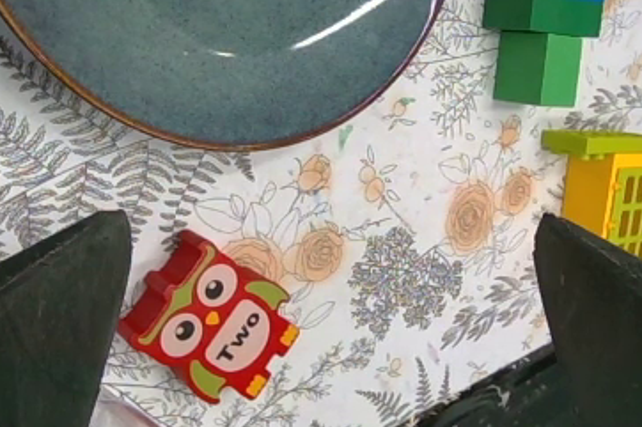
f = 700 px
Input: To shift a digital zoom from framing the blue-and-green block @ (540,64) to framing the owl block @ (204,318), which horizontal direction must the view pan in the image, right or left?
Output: left
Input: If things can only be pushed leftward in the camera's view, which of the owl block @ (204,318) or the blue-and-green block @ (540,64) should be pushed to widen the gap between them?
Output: the owl block
